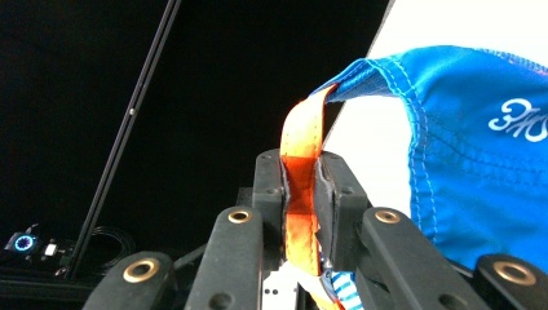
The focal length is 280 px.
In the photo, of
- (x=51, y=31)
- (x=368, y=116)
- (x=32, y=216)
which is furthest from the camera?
(x=32, y=216)

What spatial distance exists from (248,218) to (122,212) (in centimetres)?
133.2

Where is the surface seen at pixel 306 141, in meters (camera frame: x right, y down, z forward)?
(0.013, -0.005, 0.109)

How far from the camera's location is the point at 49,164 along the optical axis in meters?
1.047

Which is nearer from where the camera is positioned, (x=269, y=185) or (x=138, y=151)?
(x=269, y=185)

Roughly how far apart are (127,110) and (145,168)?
0.260 metres

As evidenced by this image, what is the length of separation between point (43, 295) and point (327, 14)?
158.9 centimetres

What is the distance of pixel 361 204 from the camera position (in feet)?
0.249

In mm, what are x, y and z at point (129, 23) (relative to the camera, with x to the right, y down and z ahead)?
(-508, -463, 986)

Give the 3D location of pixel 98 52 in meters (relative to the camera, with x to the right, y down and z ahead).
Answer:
(-0.618, -0.363, 0.986)

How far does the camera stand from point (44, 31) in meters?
0.925

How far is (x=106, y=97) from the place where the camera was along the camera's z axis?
1034 millimetres

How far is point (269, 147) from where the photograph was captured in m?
1.320

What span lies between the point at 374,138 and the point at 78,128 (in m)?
1.052

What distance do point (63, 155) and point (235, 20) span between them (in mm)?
833

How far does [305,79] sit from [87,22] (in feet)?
2.766

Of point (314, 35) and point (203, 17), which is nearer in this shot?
point (203, 17)

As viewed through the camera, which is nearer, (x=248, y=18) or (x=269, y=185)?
(x=269, y=185)

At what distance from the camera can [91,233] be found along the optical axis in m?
1.118

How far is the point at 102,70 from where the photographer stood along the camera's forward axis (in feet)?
3.299

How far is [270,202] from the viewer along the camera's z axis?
7.7cm

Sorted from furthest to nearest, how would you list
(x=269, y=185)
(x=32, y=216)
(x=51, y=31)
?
(x=32, y=216)
(x=51, y=31)
(x=269, y=185)

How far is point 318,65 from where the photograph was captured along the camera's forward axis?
124.5 centimetres
